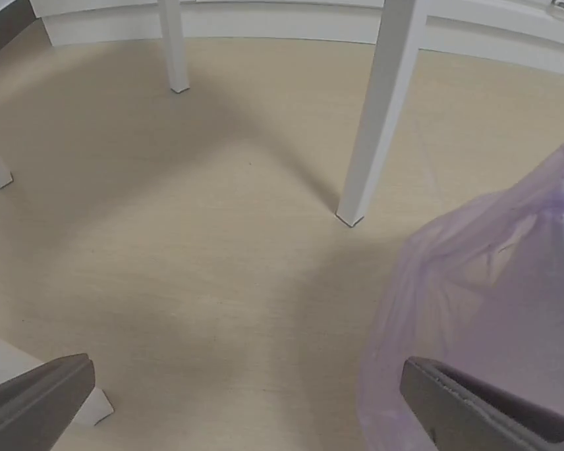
### How far is the surface at x=349, y=151 from where the picture was taken? In inches, please. Format: JSON
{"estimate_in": 18.5}

### What's the distance to the surface at x=447, y=207 from the camera position? In inches, please. Format: JSON
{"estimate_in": 16.6}

### What is the depth value of the surface at x=283, y=227? In inches, please. Format: JSON
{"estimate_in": 15.4}

### what is distance of the surface at x=114, y=265 to the camera
In inches, please. Format: JSON
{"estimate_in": 13.8}

### Quick one: depth of the surface at x=37, y=48? In inches, please. Format: JSON
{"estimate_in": 26.0}

### Compute the depth of the surface at x=372, y=103 in camera coordinates. In inches, please. Format: JSON
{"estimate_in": 10.6}

### Measure the straight-line distance from the surface at x=114, y=265 to the surface at x=447, y=207. In inches, please. Format: JSON
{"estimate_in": 16.1}

### How far away does the surface at x=51, y=72 sit from the point where this was shot? In inches, please. Format: JSON
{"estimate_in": 23.3}

